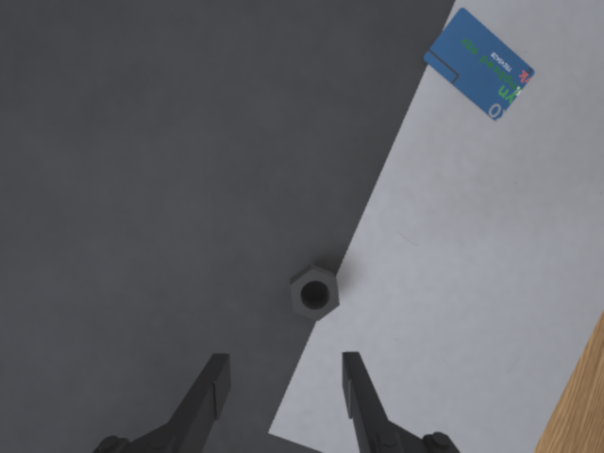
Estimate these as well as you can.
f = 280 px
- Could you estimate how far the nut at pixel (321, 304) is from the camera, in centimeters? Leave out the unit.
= 24.1
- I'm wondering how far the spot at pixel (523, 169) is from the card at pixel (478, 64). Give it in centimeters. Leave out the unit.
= 10.0
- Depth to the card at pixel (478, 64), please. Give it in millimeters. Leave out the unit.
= 243
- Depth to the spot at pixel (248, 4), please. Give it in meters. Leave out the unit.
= 0.232
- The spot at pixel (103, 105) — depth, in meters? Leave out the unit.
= 0.233
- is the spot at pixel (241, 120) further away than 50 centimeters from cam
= no
